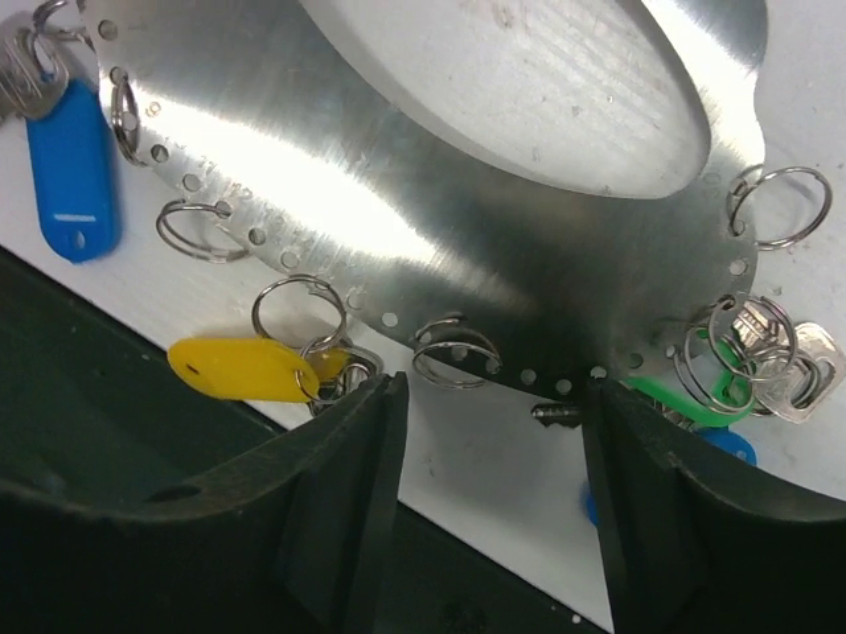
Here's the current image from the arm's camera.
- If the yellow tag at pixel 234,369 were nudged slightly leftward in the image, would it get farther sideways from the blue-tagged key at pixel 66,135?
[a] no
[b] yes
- [a]
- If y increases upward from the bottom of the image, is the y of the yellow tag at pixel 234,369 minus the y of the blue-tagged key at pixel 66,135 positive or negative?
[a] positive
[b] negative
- [b]
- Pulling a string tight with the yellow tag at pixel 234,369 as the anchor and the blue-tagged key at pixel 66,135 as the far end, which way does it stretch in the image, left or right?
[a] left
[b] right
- [a]
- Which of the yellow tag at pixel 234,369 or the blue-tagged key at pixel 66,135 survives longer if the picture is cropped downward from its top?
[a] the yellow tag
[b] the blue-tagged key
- [a]
